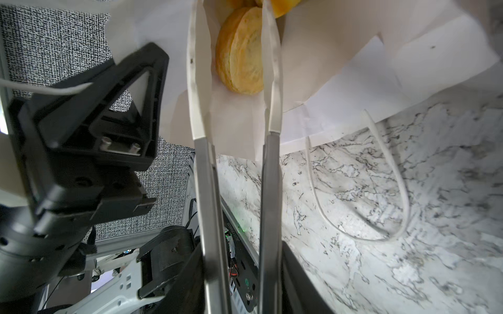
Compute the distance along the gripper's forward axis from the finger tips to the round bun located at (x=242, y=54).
122 mm.
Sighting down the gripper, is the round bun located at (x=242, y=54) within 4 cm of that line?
Nope.
